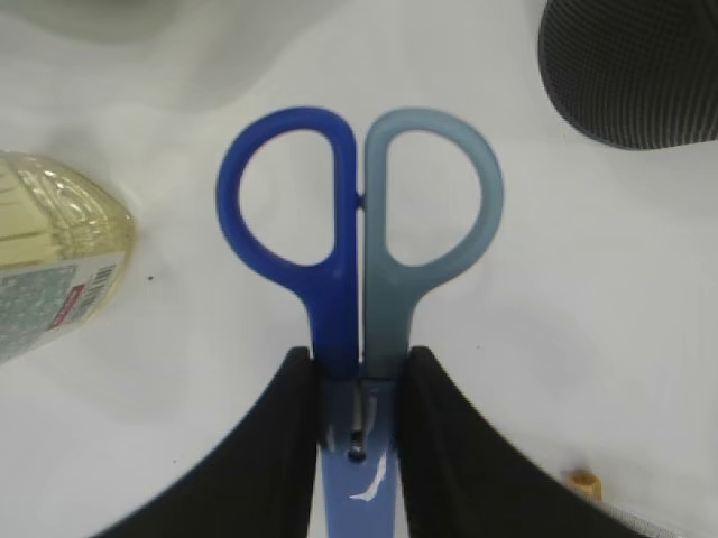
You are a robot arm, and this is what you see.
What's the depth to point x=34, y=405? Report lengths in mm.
229
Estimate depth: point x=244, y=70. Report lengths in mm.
210
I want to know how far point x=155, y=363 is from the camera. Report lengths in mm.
224
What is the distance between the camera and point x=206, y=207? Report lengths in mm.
217
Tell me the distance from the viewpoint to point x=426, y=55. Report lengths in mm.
207
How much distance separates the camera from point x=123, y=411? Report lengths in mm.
227
